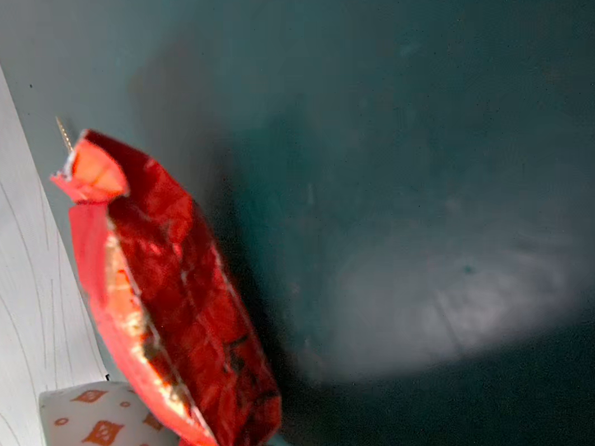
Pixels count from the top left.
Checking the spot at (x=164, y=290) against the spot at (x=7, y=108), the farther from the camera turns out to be the spot at (x=7, y=108).
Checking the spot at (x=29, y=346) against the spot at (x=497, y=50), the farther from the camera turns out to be the spot at (x=29, y=346).
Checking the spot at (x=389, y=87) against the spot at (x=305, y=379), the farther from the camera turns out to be the spot at (x=305, y=379).
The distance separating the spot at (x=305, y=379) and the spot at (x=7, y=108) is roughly 21 inches.
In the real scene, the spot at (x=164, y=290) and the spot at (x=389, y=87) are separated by 2 inches, point to point.
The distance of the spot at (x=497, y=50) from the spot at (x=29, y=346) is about 24 inches.
